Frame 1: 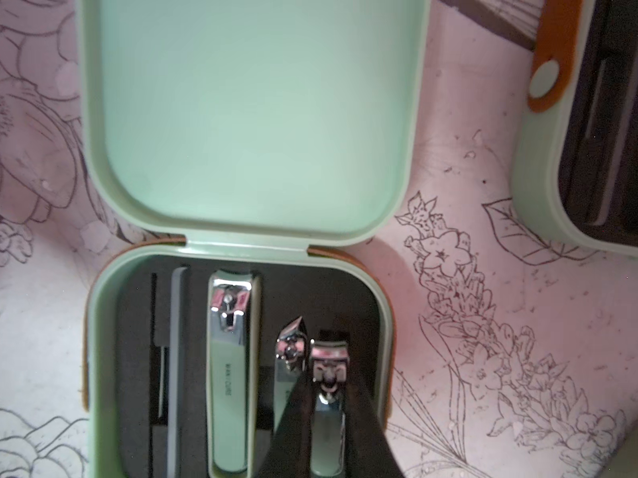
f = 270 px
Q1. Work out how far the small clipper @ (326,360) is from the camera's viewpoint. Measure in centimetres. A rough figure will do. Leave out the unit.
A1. 9

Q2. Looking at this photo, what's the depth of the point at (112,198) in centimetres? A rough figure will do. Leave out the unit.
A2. 9

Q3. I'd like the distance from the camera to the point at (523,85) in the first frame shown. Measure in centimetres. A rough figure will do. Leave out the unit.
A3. 11

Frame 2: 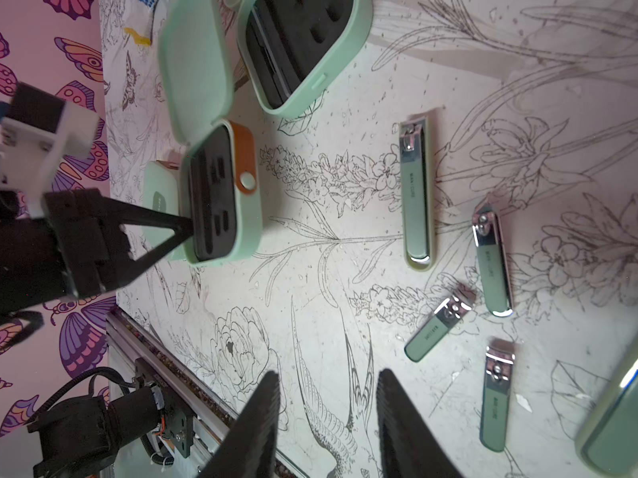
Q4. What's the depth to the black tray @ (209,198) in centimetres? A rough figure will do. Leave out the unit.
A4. 24

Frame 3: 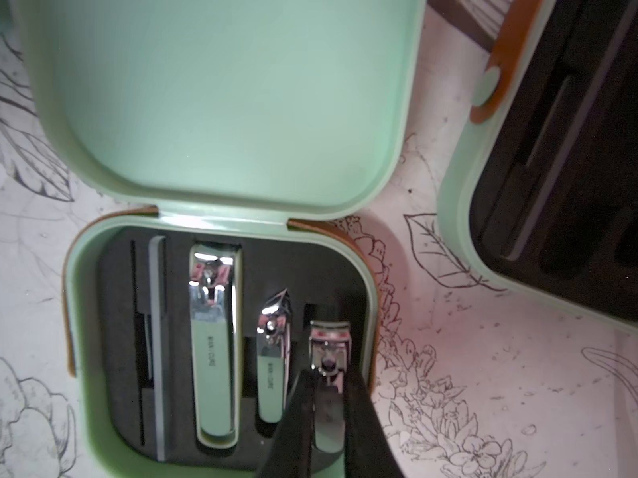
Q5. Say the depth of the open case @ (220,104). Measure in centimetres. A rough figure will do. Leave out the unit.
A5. 8

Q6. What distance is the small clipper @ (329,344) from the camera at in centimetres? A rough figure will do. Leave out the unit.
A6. 9

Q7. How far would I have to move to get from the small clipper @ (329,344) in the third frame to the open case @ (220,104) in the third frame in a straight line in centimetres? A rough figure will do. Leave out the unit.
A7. 8

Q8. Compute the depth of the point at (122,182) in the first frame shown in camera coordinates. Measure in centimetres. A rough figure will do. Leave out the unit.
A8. 10

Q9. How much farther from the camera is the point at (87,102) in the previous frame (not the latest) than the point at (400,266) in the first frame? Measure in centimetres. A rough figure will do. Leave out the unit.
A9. 47

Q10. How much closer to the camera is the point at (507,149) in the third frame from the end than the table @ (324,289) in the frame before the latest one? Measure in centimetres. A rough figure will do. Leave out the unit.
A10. 11

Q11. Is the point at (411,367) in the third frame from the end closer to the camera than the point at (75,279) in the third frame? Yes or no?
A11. no

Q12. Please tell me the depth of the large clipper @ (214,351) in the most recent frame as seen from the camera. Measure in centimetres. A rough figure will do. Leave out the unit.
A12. 10

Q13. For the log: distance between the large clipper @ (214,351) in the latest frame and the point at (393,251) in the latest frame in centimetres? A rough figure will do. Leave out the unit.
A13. 8

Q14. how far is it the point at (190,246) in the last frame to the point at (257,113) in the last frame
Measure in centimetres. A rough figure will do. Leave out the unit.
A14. 5

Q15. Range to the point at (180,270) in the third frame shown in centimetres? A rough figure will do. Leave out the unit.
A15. 10

